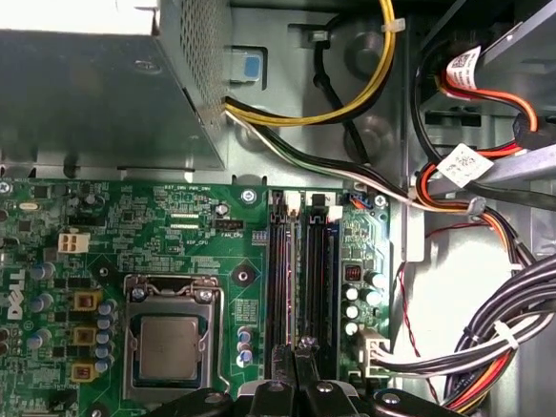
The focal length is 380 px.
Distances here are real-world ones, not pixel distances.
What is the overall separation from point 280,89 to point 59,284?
0.165 m

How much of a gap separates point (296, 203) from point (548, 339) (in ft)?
0.586

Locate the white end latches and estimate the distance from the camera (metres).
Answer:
[294,200], 0.201 metres

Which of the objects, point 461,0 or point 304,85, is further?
point 304,85

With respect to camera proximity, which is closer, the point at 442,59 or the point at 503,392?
the point at 442,59

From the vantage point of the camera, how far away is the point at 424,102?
212 mm

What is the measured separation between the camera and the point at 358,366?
0.638 feet

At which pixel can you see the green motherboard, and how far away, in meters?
(203, 228), 0.205 meters

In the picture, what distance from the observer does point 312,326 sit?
19.8 cm

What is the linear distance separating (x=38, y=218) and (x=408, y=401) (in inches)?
7.81

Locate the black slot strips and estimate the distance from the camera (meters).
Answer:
(284, 276), 0.203 meters

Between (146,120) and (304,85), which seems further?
(304,85)

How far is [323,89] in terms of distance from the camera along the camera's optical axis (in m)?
0.225

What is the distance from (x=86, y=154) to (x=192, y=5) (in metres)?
0.107

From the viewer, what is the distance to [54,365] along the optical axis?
19.6 centimetres

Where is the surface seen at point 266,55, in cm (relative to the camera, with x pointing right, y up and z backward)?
(-0.7, 9.1, -22.5)

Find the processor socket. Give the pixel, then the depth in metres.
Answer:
(170, 346), 0.194 metres

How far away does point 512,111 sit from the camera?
21.3cm

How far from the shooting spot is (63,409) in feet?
0.635

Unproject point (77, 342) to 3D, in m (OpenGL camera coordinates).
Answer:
(-0.104, -0.069, -0.191)

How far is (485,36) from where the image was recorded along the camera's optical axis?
15.2 cm
